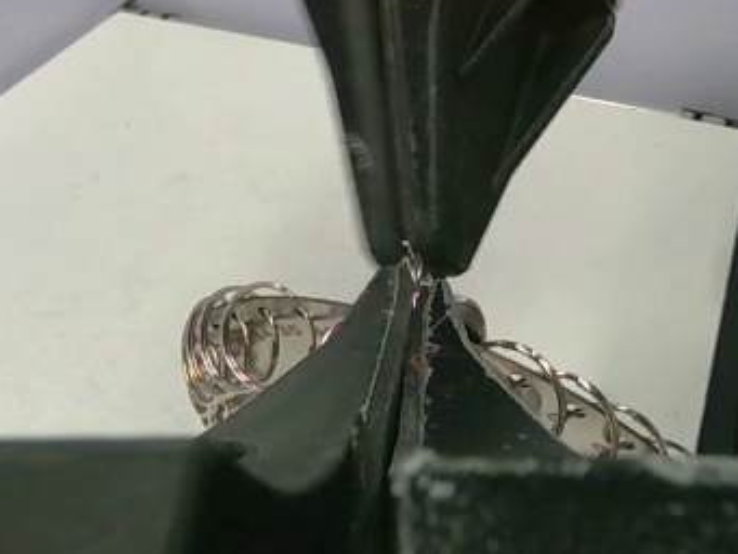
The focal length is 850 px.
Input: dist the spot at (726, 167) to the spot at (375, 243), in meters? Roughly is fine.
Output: Estimated: 0.63 meters.
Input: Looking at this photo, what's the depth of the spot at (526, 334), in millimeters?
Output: About 593 millimeters.
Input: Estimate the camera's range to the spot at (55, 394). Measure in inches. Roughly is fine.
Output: Approximately 23 inches.
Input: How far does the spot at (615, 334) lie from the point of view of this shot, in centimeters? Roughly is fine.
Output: The camera is 59 centimeters from the spot at (615, 334).
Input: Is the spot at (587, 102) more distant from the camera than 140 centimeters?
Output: No
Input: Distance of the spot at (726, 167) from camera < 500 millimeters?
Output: No
